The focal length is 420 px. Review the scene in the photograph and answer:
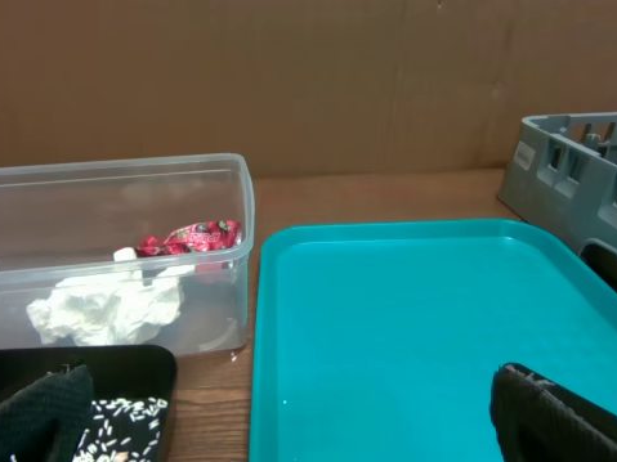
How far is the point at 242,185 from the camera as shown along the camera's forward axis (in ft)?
1.17

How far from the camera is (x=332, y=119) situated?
58.5 centimetres

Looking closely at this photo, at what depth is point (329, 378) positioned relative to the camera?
30.0 centimetres

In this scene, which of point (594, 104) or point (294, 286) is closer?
point (294, 286)

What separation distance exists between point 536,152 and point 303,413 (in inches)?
16.01

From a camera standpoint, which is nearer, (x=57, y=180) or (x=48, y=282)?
(x=48, y=282)

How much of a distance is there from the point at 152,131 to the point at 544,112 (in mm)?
558

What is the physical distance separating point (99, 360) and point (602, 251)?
17.40 inches

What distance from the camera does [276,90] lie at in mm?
558

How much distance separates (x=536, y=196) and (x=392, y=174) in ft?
0.65

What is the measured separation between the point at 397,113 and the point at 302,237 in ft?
0.83

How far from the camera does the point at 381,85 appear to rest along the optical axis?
56.5 cm

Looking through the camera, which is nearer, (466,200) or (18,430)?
(18,430)

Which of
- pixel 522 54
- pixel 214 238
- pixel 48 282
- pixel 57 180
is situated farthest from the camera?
pixel 522 54

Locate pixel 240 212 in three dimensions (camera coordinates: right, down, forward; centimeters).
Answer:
(-6.3, -1.7, 38.2)

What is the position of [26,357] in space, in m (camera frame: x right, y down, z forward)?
(-0.183, 0.082, 0.262)

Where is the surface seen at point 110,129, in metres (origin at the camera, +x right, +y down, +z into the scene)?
(-0.278, -0.143, 0.574)

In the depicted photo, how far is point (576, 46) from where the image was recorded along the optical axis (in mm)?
563

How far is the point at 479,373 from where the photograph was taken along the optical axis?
30.4 centimetres

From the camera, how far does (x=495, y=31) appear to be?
54.3cm

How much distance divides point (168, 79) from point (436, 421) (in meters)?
0.50

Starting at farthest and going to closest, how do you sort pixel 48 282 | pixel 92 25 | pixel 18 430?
pixel 92 25
pixel 48 282
pixel 18 430

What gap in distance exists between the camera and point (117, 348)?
26.5 cm
